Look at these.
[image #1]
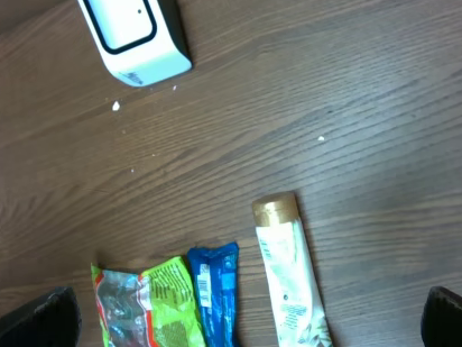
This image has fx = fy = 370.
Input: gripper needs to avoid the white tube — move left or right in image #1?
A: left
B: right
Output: A
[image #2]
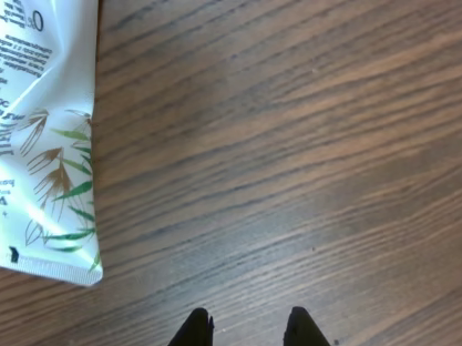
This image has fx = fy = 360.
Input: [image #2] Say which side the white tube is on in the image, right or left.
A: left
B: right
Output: A
